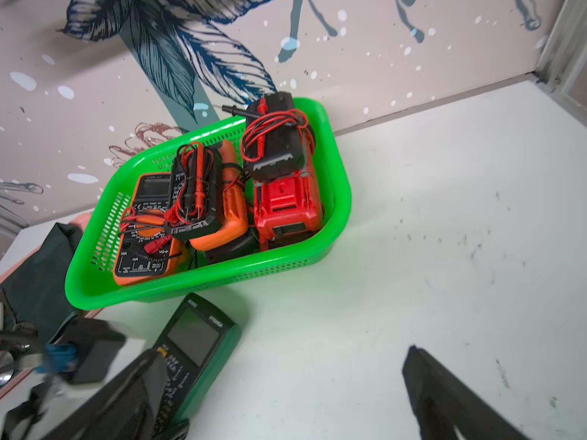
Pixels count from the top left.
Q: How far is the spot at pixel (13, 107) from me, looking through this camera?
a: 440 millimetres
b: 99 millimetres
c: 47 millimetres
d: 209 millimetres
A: a
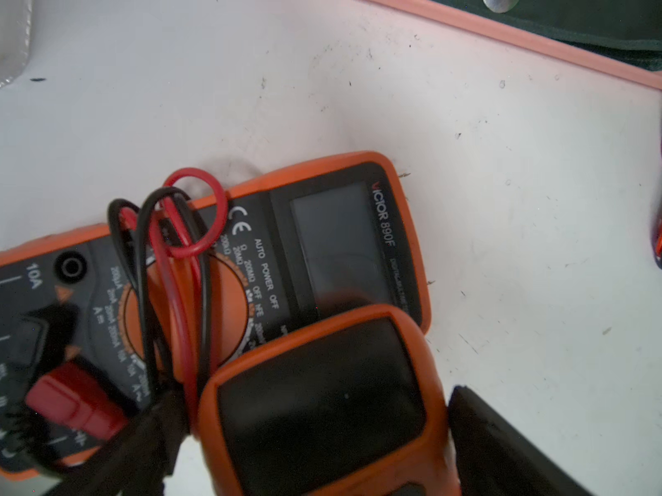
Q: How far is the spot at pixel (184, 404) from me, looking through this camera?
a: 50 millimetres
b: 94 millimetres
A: b
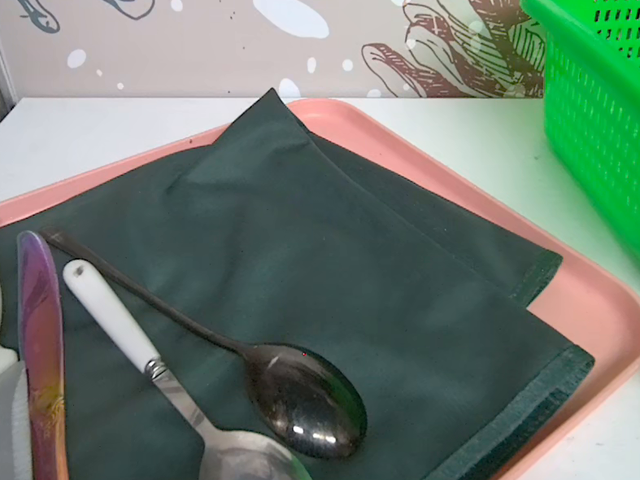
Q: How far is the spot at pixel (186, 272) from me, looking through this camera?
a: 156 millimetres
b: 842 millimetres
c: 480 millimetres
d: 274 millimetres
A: d
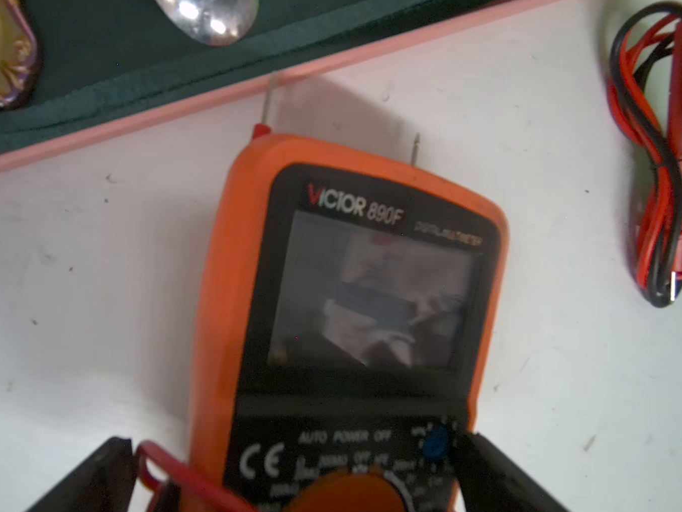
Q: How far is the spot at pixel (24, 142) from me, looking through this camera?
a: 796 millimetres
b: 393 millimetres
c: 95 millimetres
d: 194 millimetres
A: c
